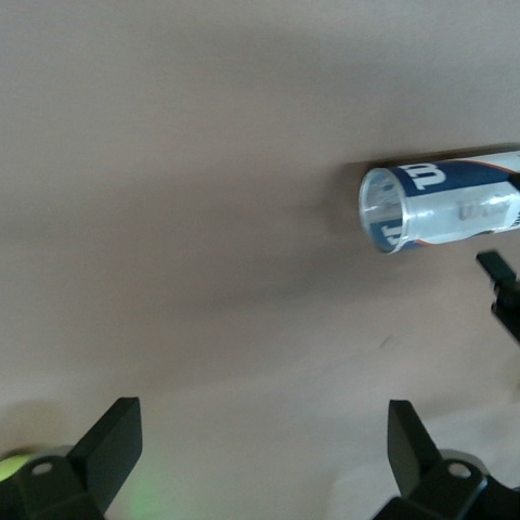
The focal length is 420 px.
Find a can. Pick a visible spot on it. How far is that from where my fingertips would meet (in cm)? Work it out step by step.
Where the fingertips would meet: pixel (264, 423), depth ≈ 16.4 cm
Can: pixel (460, 203), depth ≈ 35.0 cm
Ahead = object depth − fingertip depth = 35.0 − 16.4 = 18.6 cm
Right of the fingertips ≈ 15.3 cm
Down from the fingertips ≈ -11.4 cm
Straight-line distance = √(ahead² + right² + down²) = √(18.6² + 15.3² + (-11.4)²) = 26.6 cm
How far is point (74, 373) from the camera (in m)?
0.39
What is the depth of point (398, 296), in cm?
48.5
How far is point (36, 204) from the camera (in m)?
0.31
